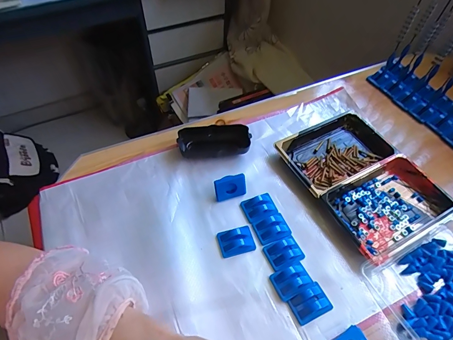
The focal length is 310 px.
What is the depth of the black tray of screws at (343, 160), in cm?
47.0
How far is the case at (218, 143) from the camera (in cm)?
47.4
